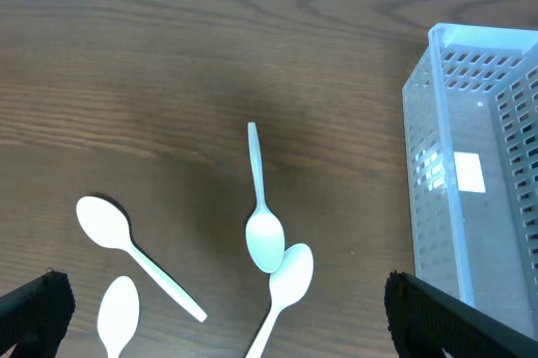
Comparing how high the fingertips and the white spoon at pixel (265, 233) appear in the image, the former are lower.
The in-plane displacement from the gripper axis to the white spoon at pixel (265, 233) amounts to 3.9 cm right and 12.6 cm down.
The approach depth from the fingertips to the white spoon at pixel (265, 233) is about 19.7 cm.
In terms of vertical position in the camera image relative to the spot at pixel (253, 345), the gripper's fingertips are further up.
